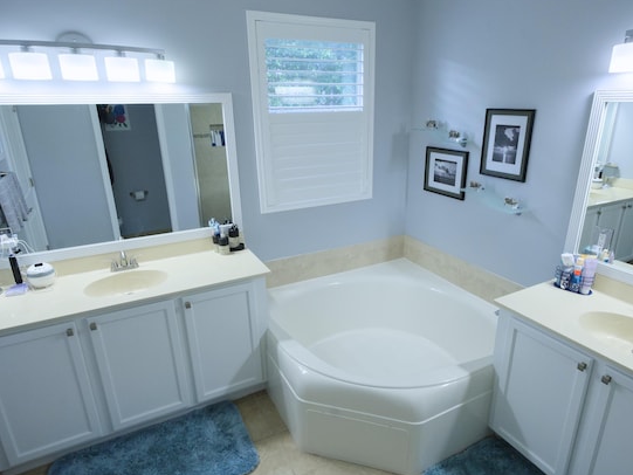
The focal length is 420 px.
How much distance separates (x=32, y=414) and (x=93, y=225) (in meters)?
0.96

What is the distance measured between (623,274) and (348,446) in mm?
1557

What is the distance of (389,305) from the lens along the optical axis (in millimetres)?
3091

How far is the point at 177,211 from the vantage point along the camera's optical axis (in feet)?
8.32

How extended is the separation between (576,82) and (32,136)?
2.68 m

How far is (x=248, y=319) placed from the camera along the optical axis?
237 centimetres

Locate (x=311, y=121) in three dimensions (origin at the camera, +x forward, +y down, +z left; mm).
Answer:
(2758, -754, 28)

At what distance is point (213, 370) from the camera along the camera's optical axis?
2366 mm

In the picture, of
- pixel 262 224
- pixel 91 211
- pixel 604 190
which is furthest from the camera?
pixel 262 224

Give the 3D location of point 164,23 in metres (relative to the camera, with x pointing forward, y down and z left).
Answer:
(2.26, -1.11, 0.79)

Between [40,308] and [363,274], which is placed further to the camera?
[363,274]

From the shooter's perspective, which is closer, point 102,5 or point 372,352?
point 102,5

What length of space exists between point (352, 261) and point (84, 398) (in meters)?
1.89

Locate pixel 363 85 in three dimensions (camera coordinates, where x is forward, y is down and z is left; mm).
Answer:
(2840, -1016, -316)

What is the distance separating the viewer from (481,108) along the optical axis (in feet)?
8.18

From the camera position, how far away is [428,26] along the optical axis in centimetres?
279

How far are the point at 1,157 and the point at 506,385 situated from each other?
2.69 m

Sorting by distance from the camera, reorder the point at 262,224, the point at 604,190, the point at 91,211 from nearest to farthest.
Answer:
the point at 604,190, the point at 91,211, the point at 262,224

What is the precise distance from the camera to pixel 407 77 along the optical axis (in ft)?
9.77

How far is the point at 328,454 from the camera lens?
2135 mm

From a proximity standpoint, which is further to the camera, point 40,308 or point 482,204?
point 482,204

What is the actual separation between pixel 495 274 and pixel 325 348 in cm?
122

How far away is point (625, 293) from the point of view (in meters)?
1.94
